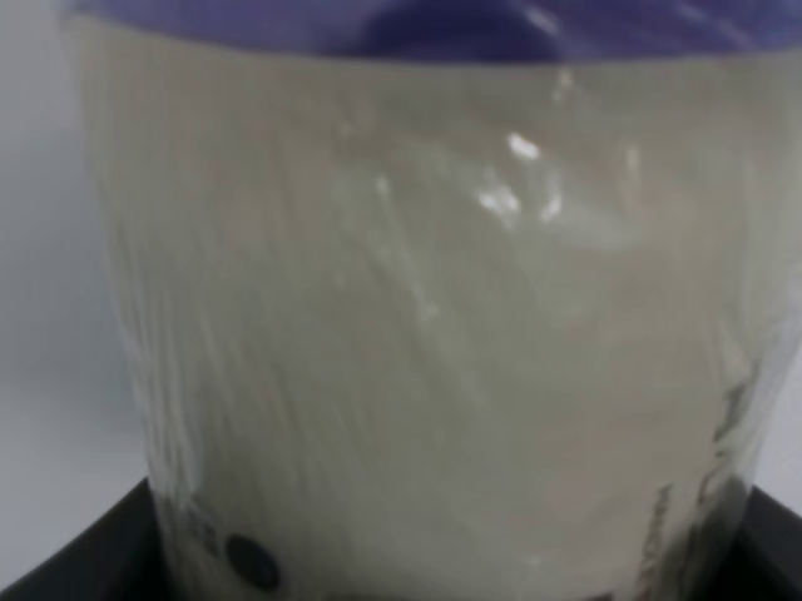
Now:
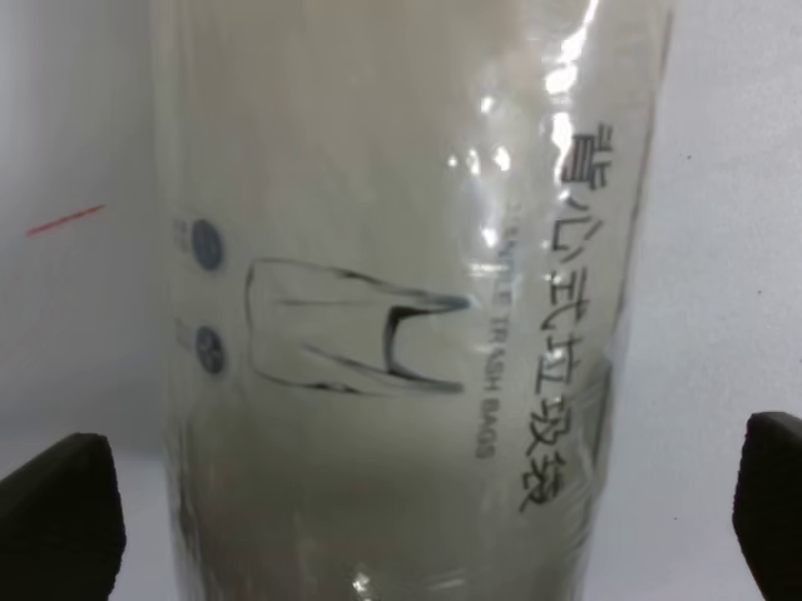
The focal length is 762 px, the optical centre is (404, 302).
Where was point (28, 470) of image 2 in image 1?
on the gripper
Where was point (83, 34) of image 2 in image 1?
out of view
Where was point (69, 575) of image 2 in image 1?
on the gripper
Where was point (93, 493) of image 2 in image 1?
on the gripper
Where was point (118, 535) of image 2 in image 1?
on the gripper
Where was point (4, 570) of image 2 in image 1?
on the gripper
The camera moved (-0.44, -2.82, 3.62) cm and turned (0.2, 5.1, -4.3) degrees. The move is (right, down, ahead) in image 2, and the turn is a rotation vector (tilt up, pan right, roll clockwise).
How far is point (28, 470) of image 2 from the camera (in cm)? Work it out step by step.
In image 1: it moves with the camera, so can't triangulate
Depth by eye ≈ 10.3 cm
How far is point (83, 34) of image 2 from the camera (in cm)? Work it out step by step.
In image 1: out of view, so can't triangulate
Depth by eye ≈ 12.0 cm
